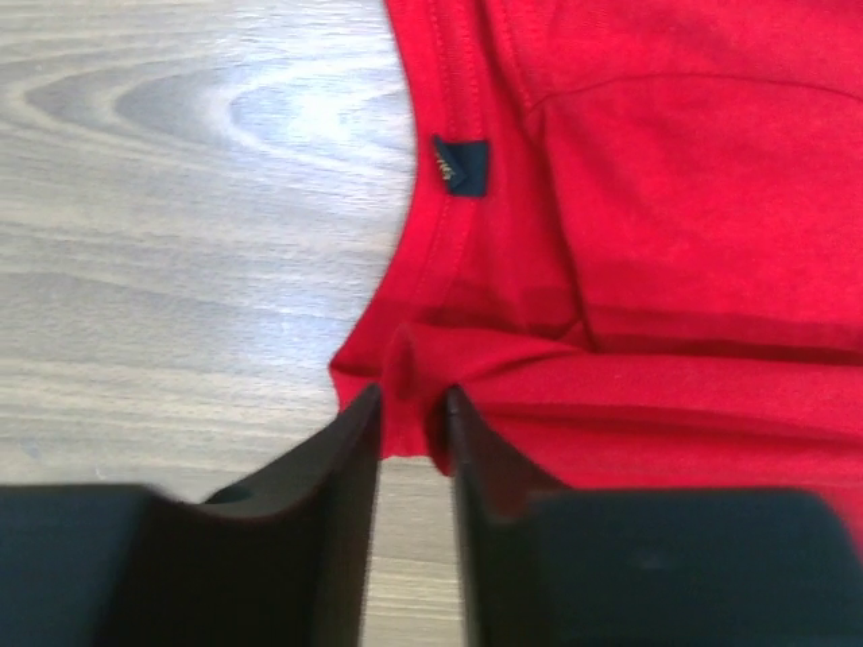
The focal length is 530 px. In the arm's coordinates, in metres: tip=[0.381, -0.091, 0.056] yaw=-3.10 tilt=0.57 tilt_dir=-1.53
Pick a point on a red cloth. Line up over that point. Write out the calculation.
Red cloth: at (642, 306)
Spot straight below the gripper: (413, 383)
Gap right in the picture ≈ 0.074 m
Gap up in the picture ≈ 0.019 m
Picture right, in the arm's axes = (cos(yaw), sin(yaw)) = (cos(-3.10), sin(-3.10)) = (-0.999, -0.042)
Picture up, in the arm's axes = (-sin(yaw), cos(yaw)) = (0.042, -0.999)
Move = gap right × picture right + gap up × picture up = 0.074 × (-0.999, -0.042) + 0.019 × (0.042, -0.999) = (-0.073, -0.022) m
New position = tip + move = (0.381, -0.091) + (-0.073, -0.022) = (0.308, -0.113) m
Length of the move = √((-0.073)² + (-0.022)²) = 0.076 m
Already lined up (within 0.02 m)? 0.076 ≥ 0.02, so no
